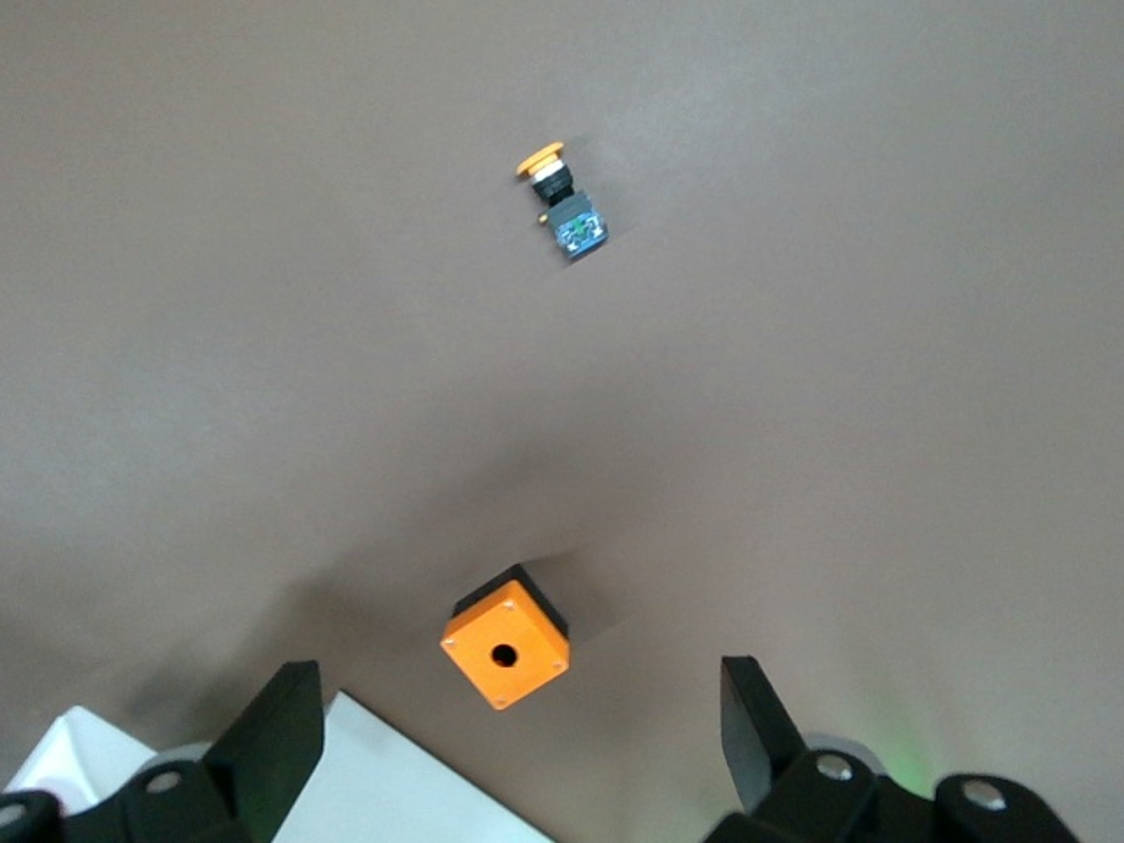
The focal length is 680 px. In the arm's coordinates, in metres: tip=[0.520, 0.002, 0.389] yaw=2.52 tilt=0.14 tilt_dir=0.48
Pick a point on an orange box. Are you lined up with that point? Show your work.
Orange box: at (504, 636)
Spot straight below the gripper: (577, 383)
Error right in the image: about -0.056 m
Error up in the image: about -0.190 m
Image right, in the arm's axes = (cos(yaw), sin(yaw)) = (cos(2.52), sin(2.52)) = (-0.813, 0.582)
Image up, in the arm's axes = (-sin(yaw), cos(yaw)) = (-0.582, -0.813)
Move = error right * image right + error up * image up = -0.056 * (-0.813, 0.582) + (-0.190) * (-0.582, -0.813) = (0.156, 0.122) m
Goal = tip + move = (0.520, 0.002) + (0.156, 0.122) = (0.676, 0.124) m
Length of the move = sqrt(0.156^2 + 0.122^2) = 0.198 m
Lined up (within 0.02 m)? 0.198 >= 0.02, so no
